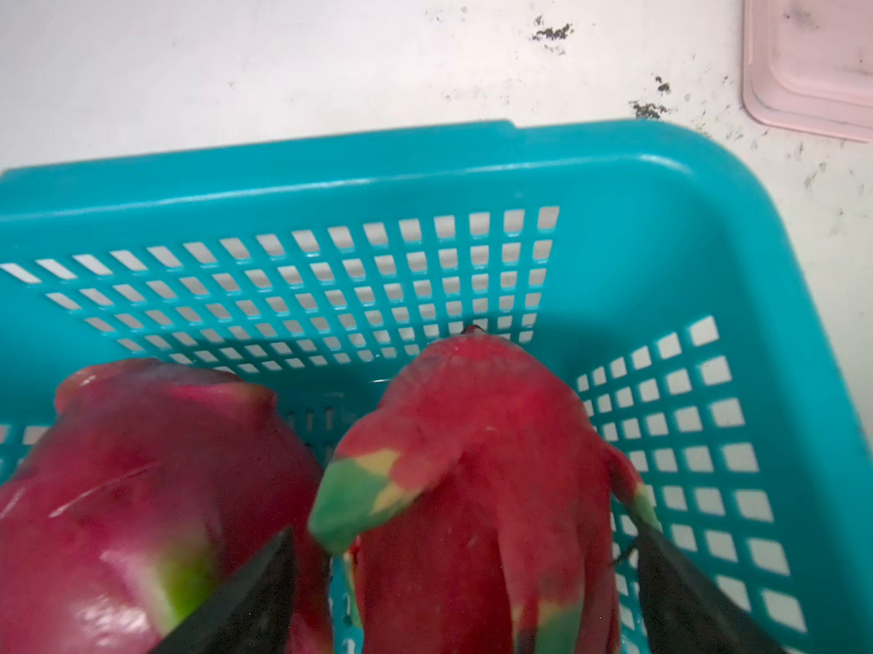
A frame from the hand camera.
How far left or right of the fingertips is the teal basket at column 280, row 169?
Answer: For the fingers to line up with the teal basket at column 280, row 169, the hand should shift 4.8 cm left.
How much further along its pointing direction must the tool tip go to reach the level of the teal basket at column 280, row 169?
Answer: Looking down the gripper's axis, the fingertips are behind the teal basket at column 280, row 169 by 4.6 cm.
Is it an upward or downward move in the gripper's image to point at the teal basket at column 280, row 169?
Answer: Aiming the end effector at the teal basket at column 280, row 169 requires, in the camera image, a move up.
